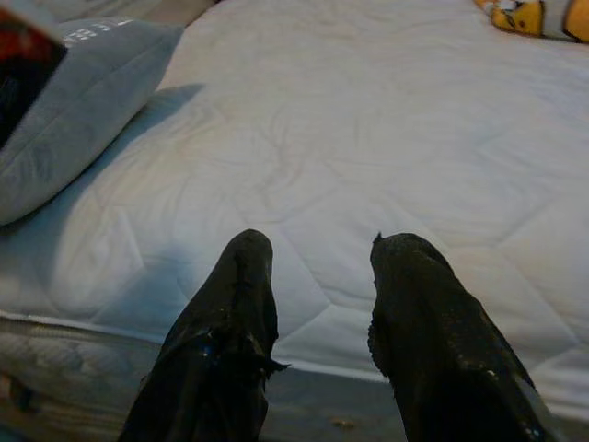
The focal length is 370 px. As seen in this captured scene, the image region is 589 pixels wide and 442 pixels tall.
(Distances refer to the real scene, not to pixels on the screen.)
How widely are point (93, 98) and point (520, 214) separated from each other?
1.629 ft

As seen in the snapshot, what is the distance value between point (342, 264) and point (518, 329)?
0.481 ft

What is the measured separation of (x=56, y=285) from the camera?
1.285 ft

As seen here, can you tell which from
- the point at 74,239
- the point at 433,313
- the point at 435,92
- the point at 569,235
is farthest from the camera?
the point at 435,92

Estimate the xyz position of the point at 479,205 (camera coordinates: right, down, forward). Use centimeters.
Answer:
(17.8, -1.1, 34.9)

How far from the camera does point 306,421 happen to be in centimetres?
37.1

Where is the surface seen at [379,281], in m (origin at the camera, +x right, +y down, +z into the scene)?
(0.021, 0.016, 0.090)

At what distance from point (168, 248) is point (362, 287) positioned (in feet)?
0.653

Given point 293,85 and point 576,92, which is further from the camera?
point 293,85

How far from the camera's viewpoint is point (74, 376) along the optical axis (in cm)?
43.9

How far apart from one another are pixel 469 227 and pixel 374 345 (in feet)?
0.941

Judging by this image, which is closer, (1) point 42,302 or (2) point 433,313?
(2) point 433,313

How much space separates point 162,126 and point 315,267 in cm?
37.6

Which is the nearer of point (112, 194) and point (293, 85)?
point (112, 194)

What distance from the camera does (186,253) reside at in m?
0.369

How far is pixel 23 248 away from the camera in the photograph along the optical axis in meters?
0.420

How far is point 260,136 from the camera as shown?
1.657ft

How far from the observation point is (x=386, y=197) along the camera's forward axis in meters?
0.378

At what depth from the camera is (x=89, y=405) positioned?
503mm

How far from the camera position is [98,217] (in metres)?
0.427

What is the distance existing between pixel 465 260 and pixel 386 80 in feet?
1.217

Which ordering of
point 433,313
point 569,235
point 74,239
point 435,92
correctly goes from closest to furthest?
point 433,313
point 569,235
point 74,239
point 435,92

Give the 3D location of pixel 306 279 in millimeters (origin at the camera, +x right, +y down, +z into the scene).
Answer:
(12, 57, 333)
